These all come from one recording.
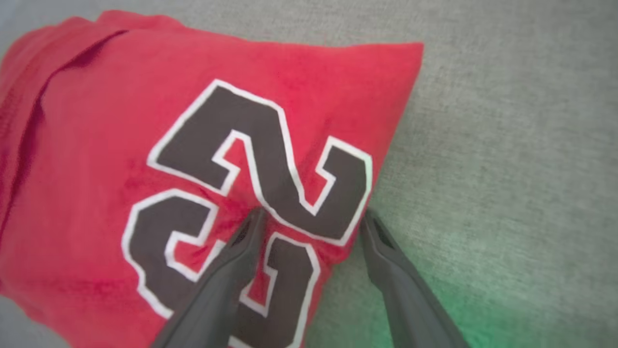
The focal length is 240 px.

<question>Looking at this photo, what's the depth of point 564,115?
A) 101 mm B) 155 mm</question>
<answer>A) 101 mm</answer>
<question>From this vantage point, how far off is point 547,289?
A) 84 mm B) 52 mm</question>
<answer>A) 84 mm</answer>
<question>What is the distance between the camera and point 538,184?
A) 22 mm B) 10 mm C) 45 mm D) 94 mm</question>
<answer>D) 94 mm</answer>
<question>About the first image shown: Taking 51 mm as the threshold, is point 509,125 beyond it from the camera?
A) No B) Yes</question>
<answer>B) Yes</answer>
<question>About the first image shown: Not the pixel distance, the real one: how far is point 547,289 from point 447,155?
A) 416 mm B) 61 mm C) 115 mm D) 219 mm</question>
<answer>B) 61 mm</answer>
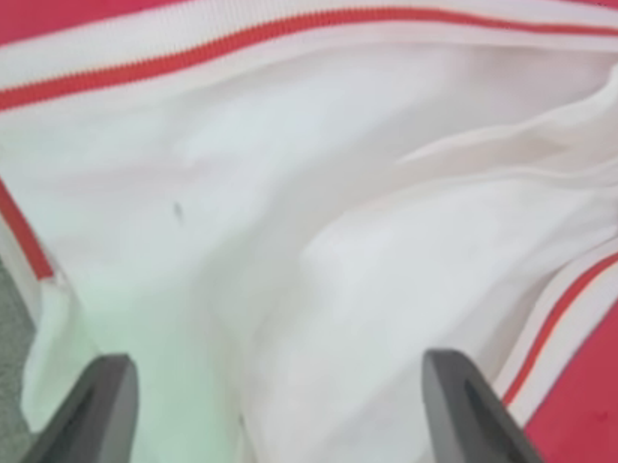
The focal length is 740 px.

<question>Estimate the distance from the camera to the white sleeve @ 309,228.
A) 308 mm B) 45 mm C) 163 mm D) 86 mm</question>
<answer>C) 163 mm</answer>
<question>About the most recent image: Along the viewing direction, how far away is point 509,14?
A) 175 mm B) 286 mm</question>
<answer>A) 175 mm</answer>
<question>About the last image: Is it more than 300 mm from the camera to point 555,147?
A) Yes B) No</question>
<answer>B) No</answer>
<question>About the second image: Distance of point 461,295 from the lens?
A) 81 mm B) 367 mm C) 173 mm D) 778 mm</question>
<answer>C) 173 mm</answer>
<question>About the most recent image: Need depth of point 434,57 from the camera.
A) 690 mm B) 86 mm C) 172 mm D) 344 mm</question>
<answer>C) 172 mm</answer>
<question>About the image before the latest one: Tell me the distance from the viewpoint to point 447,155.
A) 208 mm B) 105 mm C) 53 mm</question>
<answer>B) 105 mm</answer>
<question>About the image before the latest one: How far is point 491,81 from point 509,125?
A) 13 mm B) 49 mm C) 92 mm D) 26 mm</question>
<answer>D) 26 mm</answer>
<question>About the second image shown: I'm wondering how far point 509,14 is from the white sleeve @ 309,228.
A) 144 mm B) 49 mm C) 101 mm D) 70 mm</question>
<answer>D) 70 mm</answer>
